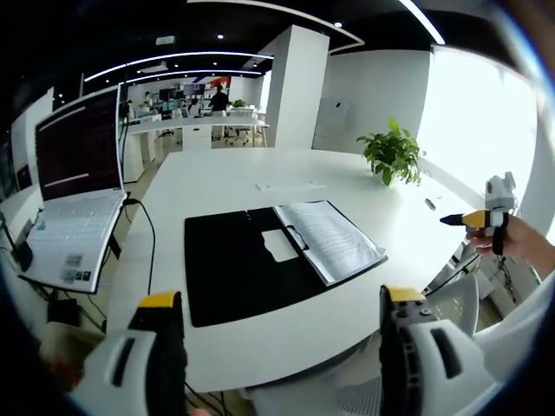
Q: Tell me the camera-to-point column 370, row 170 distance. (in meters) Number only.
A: 1.15
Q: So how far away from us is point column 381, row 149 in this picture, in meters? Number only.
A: 0.85
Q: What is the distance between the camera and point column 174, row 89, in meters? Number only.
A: 3.86
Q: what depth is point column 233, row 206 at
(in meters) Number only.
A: 0.56
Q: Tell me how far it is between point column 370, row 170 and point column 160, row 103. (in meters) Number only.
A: 5.75
